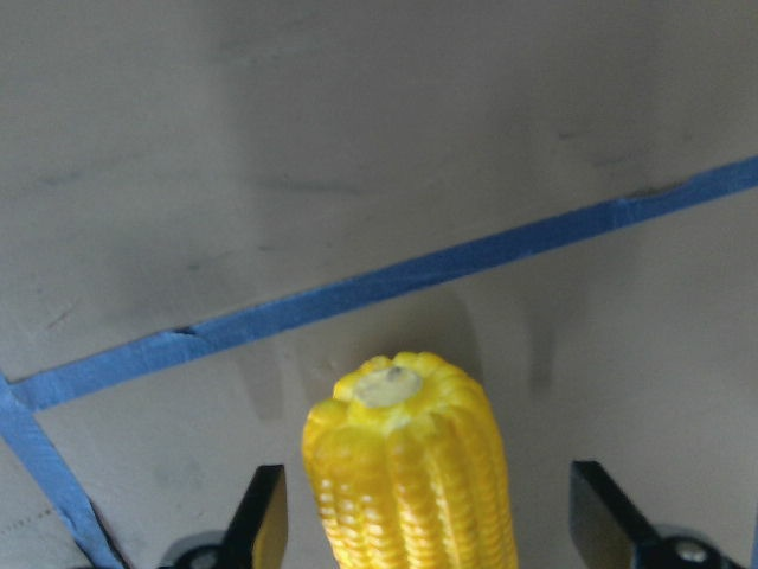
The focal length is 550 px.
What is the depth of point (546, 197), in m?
0.149
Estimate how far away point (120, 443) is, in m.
0.154
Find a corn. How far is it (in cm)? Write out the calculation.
Position in the image: (404, 456)
Edges: (309, 478), (503, 455)
Apparent span = √((503 - 309)² + (478 - 455)²) = 195 px
Actual span ≈ 4.8 cm
Depth = focal length · actual span / apparent span = 550 · 4.8 / 195 = 13.5 cm
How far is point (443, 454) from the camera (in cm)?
12.5
